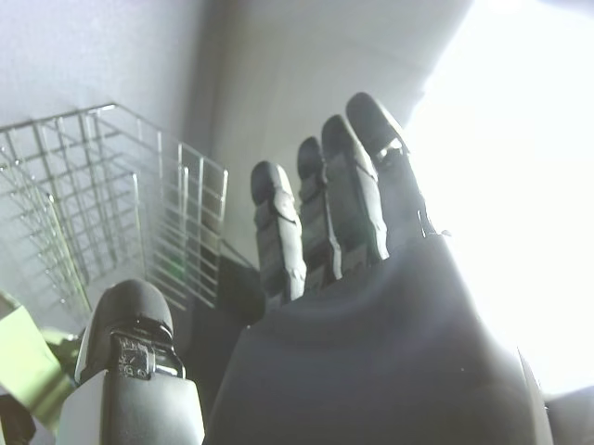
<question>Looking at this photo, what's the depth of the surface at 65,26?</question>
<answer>around 234 millimetres</answer>
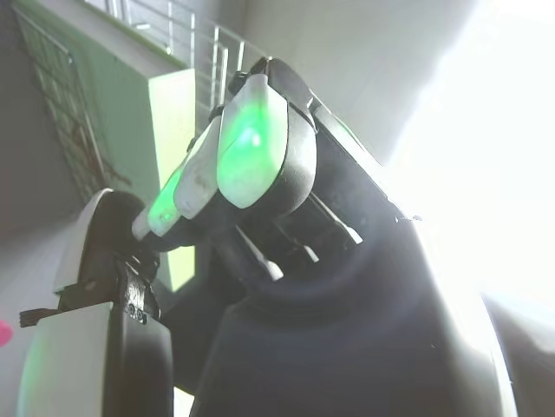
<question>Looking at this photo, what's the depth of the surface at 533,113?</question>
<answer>around 339 millimetres</answer>
